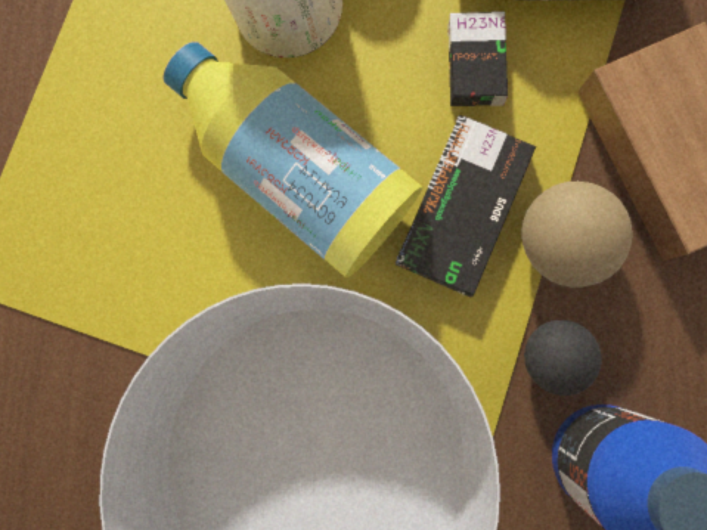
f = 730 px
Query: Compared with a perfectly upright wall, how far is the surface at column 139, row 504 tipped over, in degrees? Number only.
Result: 7
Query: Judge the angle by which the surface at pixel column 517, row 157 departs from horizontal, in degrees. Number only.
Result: 0
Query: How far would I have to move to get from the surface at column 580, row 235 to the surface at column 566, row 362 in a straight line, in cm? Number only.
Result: 6.5
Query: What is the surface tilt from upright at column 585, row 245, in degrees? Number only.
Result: 70
